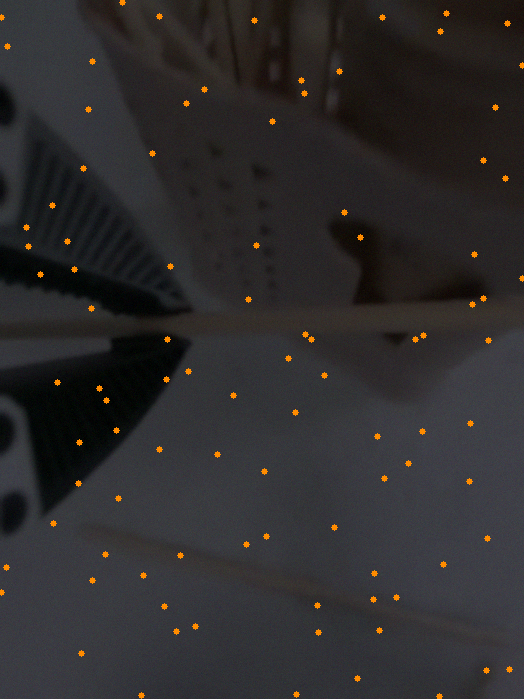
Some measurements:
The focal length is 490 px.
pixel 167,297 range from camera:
11.8 centimeters
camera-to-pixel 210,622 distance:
24.5 centimeters
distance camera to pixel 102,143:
33.9 centimeters
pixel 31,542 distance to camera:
28.5 centimeters
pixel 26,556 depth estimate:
28.5 centimeters
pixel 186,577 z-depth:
25.3 centimeters
